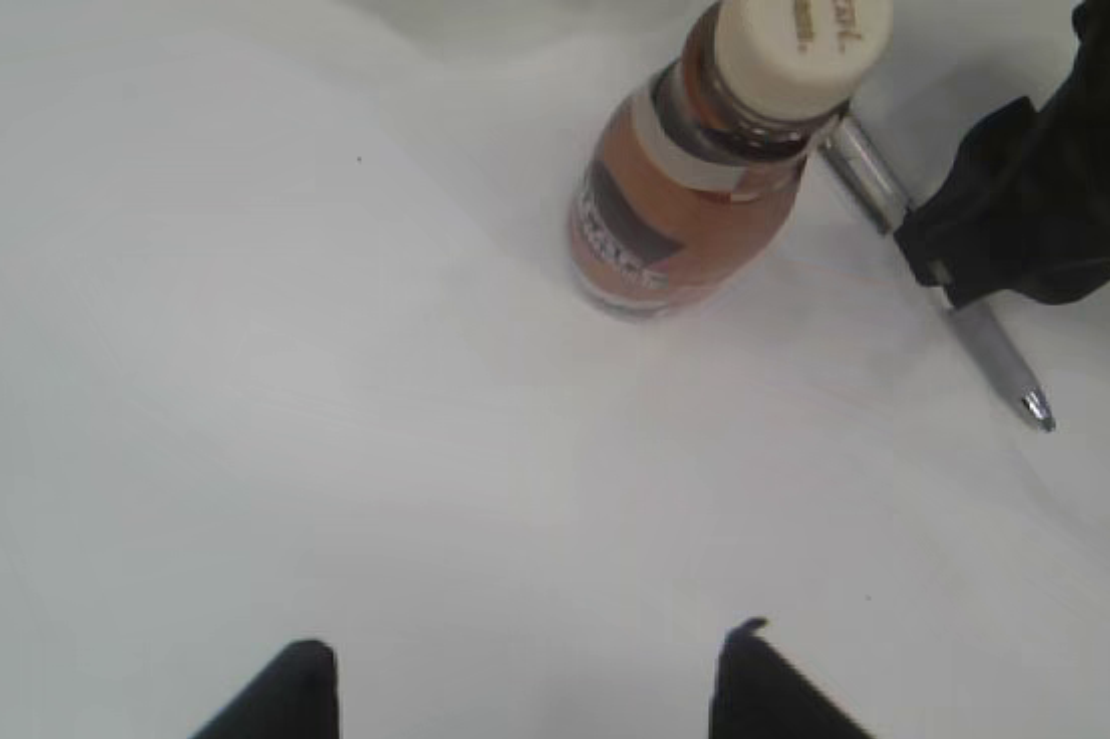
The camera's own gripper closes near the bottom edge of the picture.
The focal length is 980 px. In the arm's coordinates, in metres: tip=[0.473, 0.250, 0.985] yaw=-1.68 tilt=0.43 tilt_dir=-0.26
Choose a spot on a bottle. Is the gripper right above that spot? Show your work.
Bottle: at (689, 189)
Going straight down, the gripper lands at: (471, 577)
Offset right in the image ≈ 0.049 m
Offset up in the image ≈ 0.104 m
Image right, in the arm's axes = (cos(yaw), sin(yaw)) = (cos(-1.68), sin(-1.68)) = (-0.109, -0.994)
Image up, in the arm's axes = (-sin(yaw), cos(yaw)) = (0.994, -0.109)
Move = offset right * image right + offset up * image up = 0.049 * (-0.109, -0.994) + 0.104 * (0.994, -0.109) = (0.098, -0.060) m
Target = tip + move = (0.473, 0.250) + (0.098, -0.060) = (0.571, 0.190) m
Length of the move = sqrt(0.098^2 + (-0.060)^2) = 0.115 m
Lined up (within 0.02 m)? 0.115 >= 0.02, so no
